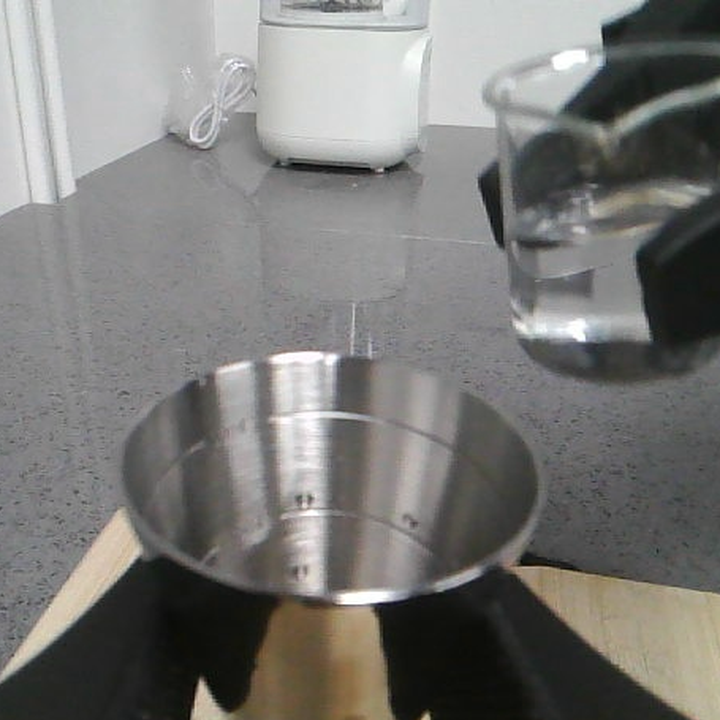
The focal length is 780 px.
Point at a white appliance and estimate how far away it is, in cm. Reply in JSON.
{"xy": [344, 78], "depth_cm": 90.7}
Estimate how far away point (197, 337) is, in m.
0.534
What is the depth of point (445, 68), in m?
1.237
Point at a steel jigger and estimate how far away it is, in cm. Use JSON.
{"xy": [334, 477], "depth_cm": 11.1}
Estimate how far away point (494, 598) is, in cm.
8.8
